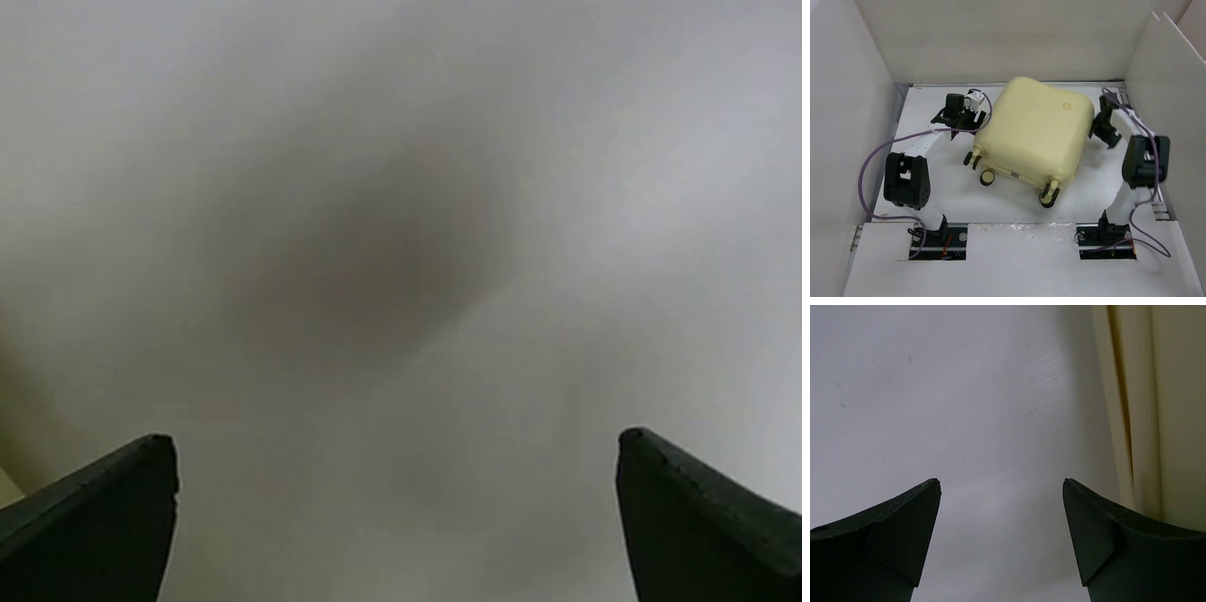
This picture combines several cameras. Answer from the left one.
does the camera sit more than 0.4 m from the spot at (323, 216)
No
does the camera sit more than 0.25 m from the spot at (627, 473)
No
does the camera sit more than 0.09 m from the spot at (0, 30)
Yes
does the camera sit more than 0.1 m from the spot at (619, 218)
Yes
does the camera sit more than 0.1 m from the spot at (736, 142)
Yes
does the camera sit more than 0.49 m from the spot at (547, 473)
No
